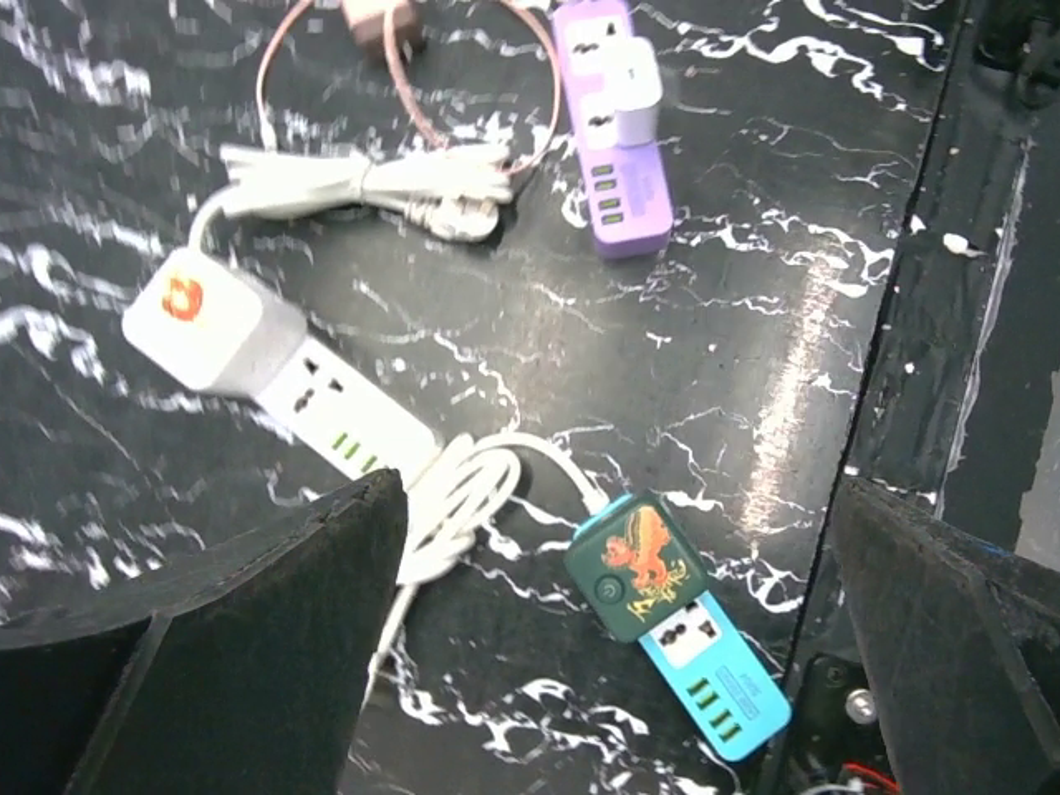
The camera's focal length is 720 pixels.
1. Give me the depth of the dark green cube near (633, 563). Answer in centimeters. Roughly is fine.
Looks like 35 centimeters.
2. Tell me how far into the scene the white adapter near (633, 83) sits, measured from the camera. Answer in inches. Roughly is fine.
Close to 16 inches.
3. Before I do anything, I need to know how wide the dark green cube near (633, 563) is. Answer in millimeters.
It measures about 56 millimeters.
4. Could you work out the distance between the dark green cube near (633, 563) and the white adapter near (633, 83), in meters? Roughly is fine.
I'd say 0.26 meters.
